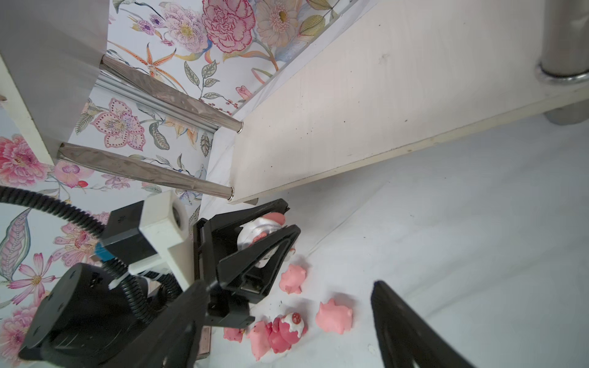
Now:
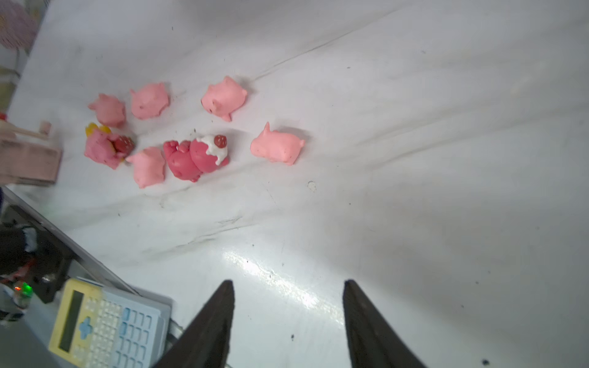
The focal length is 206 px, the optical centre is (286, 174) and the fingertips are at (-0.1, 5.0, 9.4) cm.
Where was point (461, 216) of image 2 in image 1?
out of view
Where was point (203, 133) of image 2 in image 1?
[286, 306]
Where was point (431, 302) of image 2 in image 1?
out of view
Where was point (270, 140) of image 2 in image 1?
[326, 317]
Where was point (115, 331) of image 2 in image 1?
out of view
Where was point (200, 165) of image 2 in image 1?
[288, 340]
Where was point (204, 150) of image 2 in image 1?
[288, 328]
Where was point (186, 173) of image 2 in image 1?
[280, 348]
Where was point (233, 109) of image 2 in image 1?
[300, 283]
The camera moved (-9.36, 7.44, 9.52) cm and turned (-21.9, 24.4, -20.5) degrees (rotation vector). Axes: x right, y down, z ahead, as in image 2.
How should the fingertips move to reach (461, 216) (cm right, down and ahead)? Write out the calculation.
Match in image 1: out of view, so can't triangulate
Estimated depth ≈ 15.3 cm
Right of the camera ≈ 13.0 cm
Down from the camera ≈ 2.9 cm
From the fingertips = (right, down, depth) − fingertips = (13.0, 2.9, 15.3) − (-0.1, 5.0, 9.4) = (13.1, -2.1, 5.9) cm
If I closed now, would that point be between the fingertips? no
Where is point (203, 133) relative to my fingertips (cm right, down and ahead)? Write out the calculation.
Match in image 1: (286, 306)
Lens distortion: small, but non-square pixels can throw off triangulation
Estimated depth ≈ 24.6 cm
Right of the camera ≈ -9.9 cm
Down from the camera ≈ -4.5 cm
From the fingertips = (right, down, depth) − fingertips = (-9.9, -4.5, 24.6) − (-0.1, 5.0, 9.4) = (-9.8, -9.5, 15.2) cm
If I closed now, would that point be between the fingertips? no
